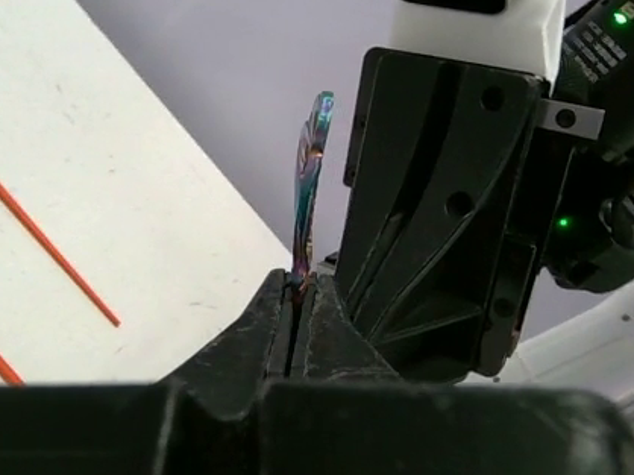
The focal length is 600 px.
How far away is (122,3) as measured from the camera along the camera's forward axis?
0.81 metres

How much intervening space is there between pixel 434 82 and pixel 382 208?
0.04 metres

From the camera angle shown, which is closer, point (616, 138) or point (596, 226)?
point (616, 138)

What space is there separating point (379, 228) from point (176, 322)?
1.337 ft

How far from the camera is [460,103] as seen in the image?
177mm

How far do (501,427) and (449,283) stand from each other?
0.536 feet

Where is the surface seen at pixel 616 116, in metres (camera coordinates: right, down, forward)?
(0.116, -0.047, 0.227)

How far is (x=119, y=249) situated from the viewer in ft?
1.78

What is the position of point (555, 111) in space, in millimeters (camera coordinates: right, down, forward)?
(75, -39, 183)

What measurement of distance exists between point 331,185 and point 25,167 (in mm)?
406

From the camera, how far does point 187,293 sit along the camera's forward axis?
0.58 metres

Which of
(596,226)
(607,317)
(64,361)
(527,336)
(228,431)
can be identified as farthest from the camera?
(527,336)

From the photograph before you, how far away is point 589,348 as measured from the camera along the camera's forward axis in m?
0.49

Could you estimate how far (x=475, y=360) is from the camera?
7.88 inches

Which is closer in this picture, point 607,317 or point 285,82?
point 607,317

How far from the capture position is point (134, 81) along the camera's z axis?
0.75 meters

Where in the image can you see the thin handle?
(313, 176)

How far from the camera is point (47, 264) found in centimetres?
47.0
